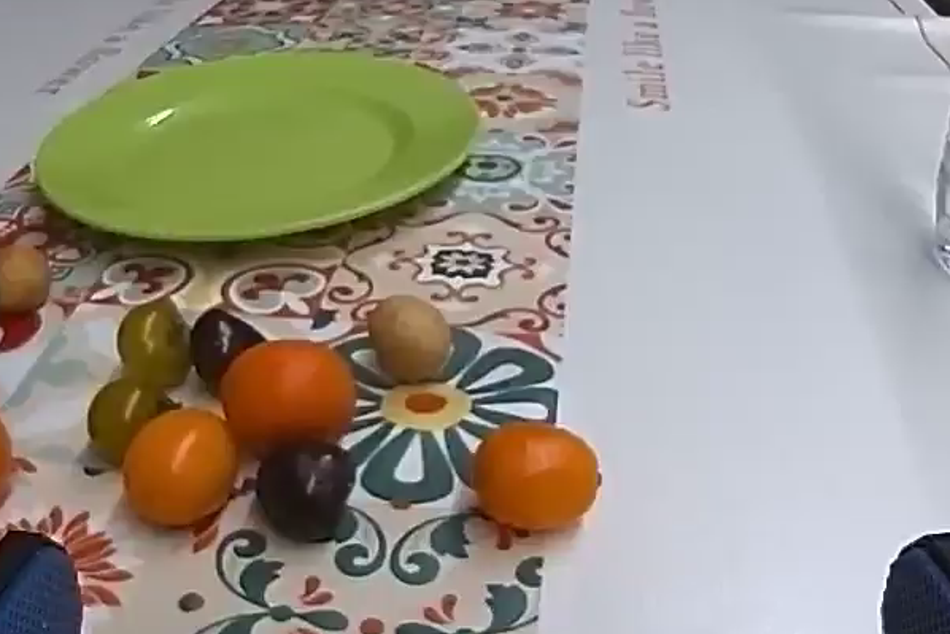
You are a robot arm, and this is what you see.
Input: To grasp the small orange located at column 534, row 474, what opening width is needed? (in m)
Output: Close to 0.03 meters.
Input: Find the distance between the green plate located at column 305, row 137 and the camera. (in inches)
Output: Depth: 19 inches.
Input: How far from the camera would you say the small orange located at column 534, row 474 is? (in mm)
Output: Roughly 258 millimeters from the viewpoint.
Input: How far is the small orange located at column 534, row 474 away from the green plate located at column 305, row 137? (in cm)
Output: ~28 centimeters
